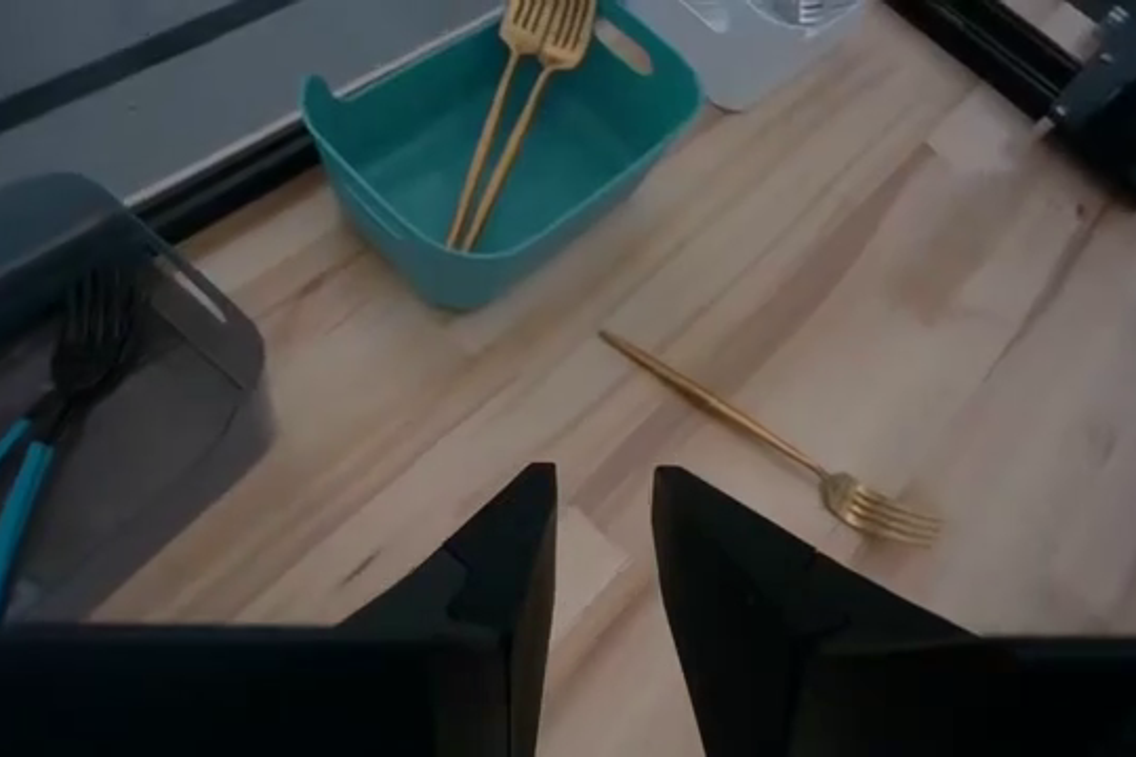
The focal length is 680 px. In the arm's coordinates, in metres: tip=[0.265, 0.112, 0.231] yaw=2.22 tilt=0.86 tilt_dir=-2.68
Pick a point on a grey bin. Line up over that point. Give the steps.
Grey bin: at (194, 345)
Spot straight below the gripper: (468, 663)
Gap right in the picture ≈ -0.150 m
Gap up in the picture ≈ 0.148 m
Picture right, in the arm's axes = (cos(yaw), sin(yaw)) = (cos(2.22), sin(2.22)) = (-0.605, 0.797)
Picture up, in the arm's axes = (-sin(yaw), cos(yaw)) = (-0.797, -0.605)
Move = gap right × picture right + gap up × picture up = -0.150 × (-0.605, 0.797) + 0.148 × (-0.797, -0.605) = (-0.027, -0.209) m
Goal = tip + move = (0.265, 0.112) + (-0.027, -0.209) = (0.238, -0.097) m
Length of the move = √((-0.027)² + (-0.209)²) = 0.211 m
Already lined up (within 0.02 m)? 0.211 ≥ 0.02, so no
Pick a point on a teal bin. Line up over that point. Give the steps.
Teal bin: at (383, 156)
Spot straight below the gripper: (468, 663)
Gap right in the picture ≈ -0.070 m
Gap up in the picture ≈ 0.282 m
Picture right, in the arm's axes = (cos(yaw), sin(yaw)) = (cos(2.22), sin(2.22)) = (-0.605, 0.797)
Picture up, in the arm's axes = (-sin(yaw), cos(yaw)) = (-0.797, -0.605)
Move = gap right × picture right + gap up × picture up = -0.070 × (-0.605, 0.797) + 0.282 × (-0.797, -0.605) = (-0.182, -0.226) m
Goal = tip + move = (0.265, 0.112) + (-0.182, -0.226) = (0.083, -0.114) m
Length of the move = √((-0.182)² + (-0.226)²) = 0.290 m
Already lined up (within 0.02 m)? 0.290 ≥ 0.02, so no
